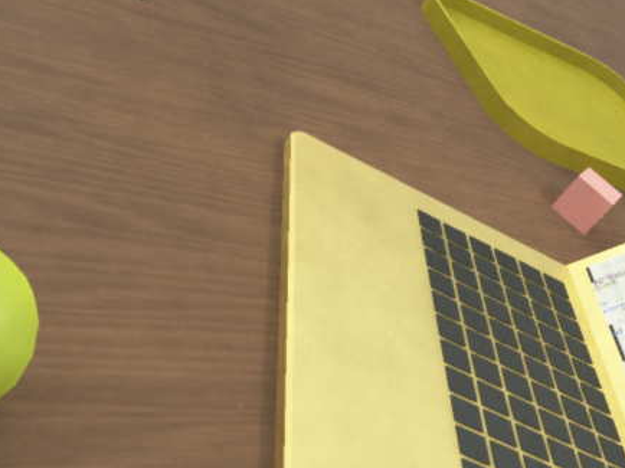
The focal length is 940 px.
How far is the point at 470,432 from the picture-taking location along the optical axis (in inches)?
16.99

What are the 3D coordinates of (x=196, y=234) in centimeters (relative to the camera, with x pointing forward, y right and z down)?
(45.2, -5.6, 0.0)

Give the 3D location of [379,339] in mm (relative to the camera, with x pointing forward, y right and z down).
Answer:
(449, 32, 50)

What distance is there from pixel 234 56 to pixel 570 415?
0.307m

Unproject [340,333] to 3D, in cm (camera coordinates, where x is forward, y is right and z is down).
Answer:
(43.5, 1.3, 4.6)

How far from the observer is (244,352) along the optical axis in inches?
16.06

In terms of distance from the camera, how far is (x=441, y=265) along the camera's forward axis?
0.532 meters

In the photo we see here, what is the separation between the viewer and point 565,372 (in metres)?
0.521

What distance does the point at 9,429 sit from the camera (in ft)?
1.029

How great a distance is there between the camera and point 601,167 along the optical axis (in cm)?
81.6

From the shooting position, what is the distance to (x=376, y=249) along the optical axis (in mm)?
508

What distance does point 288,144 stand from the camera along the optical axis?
55.2cm

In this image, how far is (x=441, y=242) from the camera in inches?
21.76
